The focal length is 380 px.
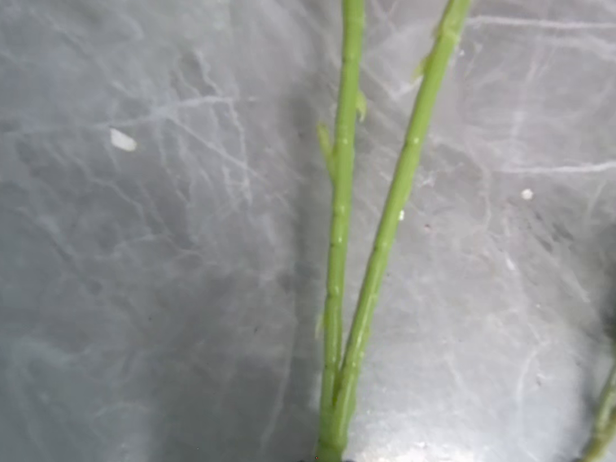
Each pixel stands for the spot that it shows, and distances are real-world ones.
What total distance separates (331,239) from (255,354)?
0.111 ft

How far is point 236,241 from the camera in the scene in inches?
3.74

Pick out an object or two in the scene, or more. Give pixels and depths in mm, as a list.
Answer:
- green stem (340,220): 97 mm

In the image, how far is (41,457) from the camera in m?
0.087

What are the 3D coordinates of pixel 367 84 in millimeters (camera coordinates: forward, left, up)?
(102, -16, 35)

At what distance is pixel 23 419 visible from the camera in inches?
3.42

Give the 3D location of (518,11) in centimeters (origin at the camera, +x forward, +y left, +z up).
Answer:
(10.9, -5.9, 5.7)

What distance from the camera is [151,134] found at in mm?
94

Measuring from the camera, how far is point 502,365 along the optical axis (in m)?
0.104

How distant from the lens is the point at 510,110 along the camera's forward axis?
4.22 inches

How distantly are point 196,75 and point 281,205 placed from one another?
0.115 feet

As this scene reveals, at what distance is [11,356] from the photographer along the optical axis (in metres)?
0.087

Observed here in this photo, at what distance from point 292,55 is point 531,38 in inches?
2.70

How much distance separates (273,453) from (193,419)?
22 millimetres

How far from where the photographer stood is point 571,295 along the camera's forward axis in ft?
0.354
